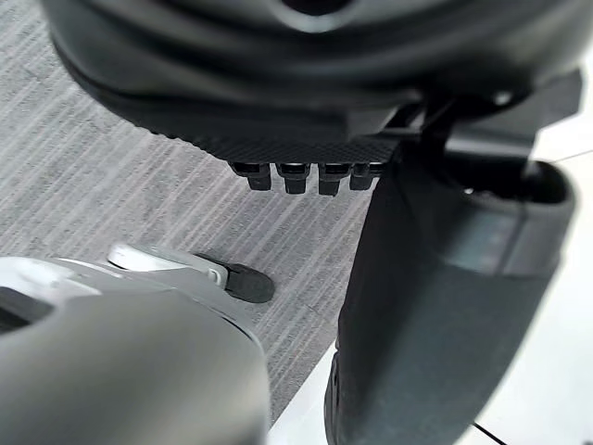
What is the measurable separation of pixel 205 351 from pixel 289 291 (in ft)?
1.607

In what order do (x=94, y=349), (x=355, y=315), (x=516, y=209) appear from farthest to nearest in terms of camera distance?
(x=94, y=349)
(x=355, y=315)
(x=516, y=209)

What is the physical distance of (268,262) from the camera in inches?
24.71

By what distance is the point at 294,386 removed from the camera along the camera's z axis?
62.7 cm

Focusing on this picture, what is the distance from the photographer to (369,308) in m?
0.065

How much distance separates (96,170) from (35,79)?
209 mm

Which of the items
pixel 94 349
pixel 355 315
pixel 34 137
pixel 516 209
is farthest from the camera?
pixel 34 137

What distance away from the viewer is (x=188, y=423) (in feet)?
0.378

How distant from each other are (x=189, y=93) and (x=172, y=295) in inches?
5.64

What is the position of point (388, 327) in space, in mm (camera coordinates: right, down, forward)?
(17, 19, 59)

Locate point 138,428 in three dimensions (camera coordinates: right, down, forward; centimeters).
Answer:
(-5.7, 6.5, 9.3)

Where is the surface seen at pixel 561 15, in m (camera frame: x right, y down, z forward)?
(0.038, -0.033, 0.041)

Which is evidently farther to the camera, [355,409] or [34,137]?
[34,137]

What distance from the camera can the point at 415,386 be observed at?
60 millimetres

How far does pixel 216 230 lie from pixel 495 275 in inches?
23.97

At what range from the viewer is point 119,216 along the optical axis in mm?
573

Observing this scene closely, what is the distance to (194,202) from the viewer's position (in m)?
0.604

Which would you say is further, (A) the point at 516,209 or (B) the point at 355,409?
(B) the point at 355,409

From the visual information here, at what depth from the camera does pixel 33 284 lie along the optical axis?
0.140 meters

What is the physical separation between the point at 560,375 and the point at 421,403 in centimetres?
31.2

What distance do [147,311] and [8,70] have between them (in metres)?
0.733

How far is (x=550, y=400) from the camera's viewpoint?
0.256 m
